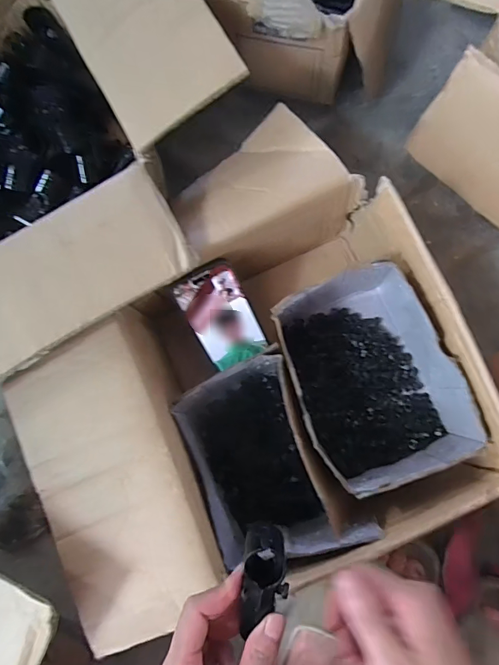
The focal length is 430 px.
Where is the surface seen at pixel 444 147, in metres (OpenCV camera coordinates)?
(0.237, -0.224, 0.517)

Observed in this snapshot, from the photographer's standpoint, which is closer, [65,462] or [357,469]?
[65,462]

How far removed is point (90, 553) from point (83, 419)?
0.125 metres

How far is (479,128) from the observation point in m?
0.478

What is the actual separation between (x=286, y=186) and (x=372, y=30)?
0.794ft

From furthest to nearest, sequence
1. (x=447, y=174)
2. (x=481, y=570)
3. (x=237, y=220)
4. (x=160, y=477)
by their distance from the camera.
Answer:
(x=447, y=174), (x=481, y=570), (x=237, y=220), (x=160, y=477)

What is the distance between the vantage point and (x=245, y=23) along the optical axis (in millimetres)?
486

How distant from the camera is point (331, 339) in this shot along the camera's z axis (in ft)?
1.652

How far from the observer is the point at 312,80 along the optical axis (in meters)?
0.537

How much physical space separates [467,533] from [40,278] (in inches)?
20.02

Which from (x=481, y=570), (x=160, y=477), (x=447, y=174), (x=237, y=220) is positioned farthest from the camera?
(x=447, y=174)

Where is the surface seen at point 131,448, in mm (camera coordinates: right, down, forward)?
(-110, 108, 397)

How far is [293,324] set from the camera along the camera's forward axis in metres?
0.524

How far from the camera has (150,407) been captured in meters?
0.400

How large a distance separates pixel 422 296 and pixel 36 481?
16.53 inches

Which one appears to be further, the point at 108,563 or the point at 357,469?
the point at 357,469

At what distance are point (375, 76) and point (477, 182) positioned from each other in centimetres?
19.0

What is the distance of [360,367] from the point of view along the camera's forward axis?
50.4 centimetres

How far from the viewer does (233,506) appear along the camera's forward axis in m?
0.475

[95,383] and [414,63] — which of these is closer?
[95,383]

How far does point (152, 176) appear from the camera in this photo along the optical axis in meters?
0.440

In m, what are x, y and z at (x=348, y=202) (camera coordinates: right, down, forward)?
(0.108, -0.142, 0.466)

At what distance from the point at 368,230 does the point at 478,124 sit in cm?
16.4
